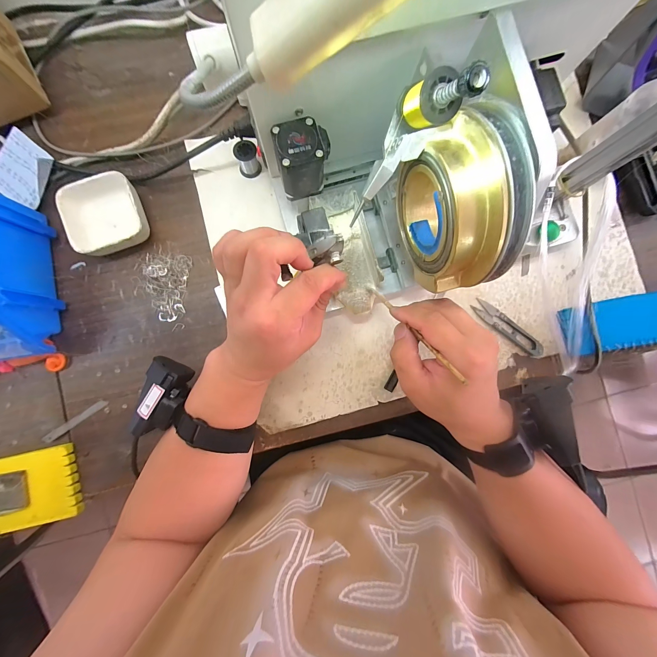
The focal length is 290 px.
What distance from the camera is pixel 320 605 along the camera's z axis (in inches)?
8.46

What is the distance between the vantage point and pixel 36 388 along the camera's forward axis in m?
0.350

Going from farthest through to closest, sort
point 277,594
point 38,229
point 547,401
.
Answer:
point 38,229 > point 547,401 > point 277,594

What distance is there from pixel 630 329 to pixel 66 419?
27.82 inches

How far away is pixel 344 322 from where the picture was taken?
36.0 cm

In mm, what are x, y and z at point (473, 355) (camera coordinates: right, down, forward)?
(114, 21, 225)

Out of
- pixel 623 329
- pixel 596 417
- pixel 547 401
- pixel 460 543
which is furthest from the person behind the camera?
pixel 596 417

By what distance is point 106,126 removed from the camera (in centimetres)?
36.9

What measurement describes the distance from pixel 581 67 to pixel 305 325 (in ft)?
1.683

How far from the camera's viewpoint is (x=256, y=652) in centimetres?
17.4

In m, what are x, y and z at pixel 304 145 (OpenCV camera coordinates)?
(-0.022, -0.164, 0.256)

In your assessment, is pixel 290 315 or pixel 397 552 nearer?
pixel 290 315

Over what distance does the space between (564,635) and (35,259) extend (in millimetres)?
605

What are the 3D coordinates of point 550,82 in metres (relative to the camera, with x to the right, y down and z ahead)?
(0.196, -0.217, 0.251)

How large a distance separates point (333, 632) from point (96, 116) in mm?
595

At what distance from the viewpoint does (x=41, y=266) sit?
0.332m

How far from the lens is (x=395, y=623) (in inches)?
8.17

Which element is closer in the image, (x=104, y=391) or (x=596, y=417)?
(x=104, y=391)

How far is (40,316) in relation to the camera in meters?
0.314

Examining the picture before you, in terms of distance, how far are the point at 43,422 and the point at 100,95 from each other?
41.5 cm

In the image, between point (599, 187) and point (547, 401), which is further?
point (599, 187)

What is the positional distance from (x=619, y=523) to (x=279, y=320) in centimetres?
152.8

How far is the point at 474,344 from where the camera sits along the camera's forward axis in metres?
0.233
